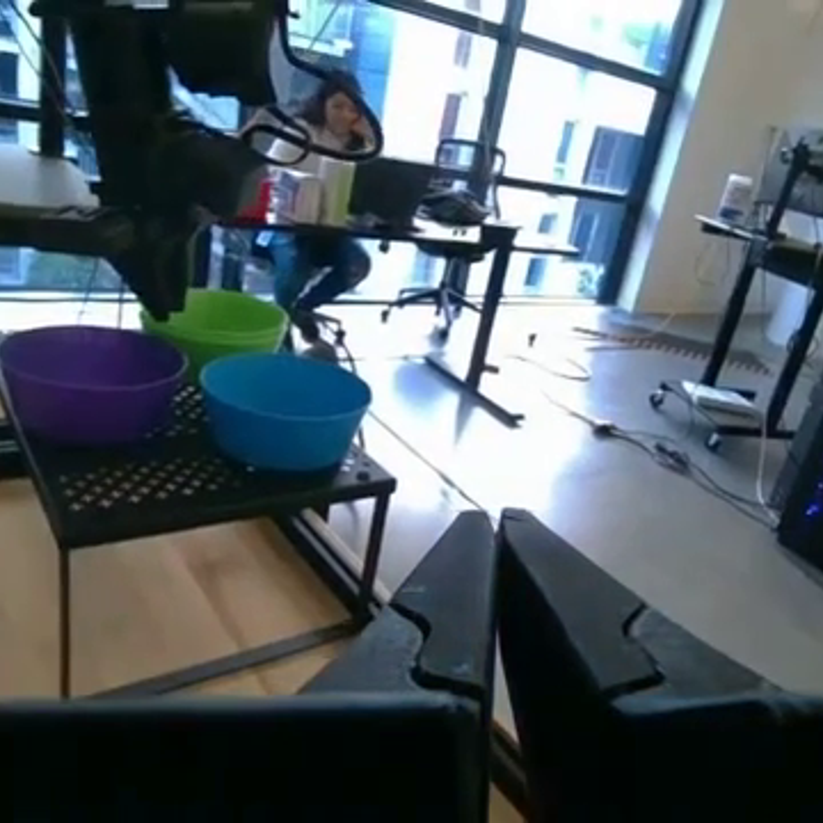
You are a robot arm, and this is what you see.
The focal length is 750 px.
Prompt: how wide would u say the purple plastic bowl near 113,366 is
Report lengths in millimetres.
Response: 101

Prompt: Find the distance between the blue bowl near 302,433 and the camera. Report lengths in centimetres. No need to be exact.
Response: 48

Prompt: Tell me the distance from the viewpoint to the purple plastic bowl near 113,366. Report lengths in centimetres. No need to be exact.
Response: 54

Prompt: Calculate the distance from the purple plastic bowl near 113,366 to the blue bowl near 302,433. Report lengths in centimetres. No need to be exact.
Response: 17

